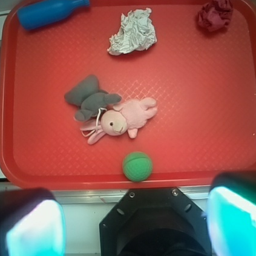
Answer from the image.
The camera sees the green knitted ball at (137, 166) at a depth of 10.6 inches.
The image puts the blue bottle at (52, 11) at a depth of 11.9 inches.
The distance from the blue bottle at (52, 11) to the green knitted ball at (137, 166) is 10.5 inches.
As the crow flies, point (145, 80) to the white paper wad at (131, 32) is 3.0 inches.
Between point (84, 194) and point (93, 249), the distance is 3.3 inches.
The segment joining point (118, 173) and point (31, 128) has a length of 5.9 inches.
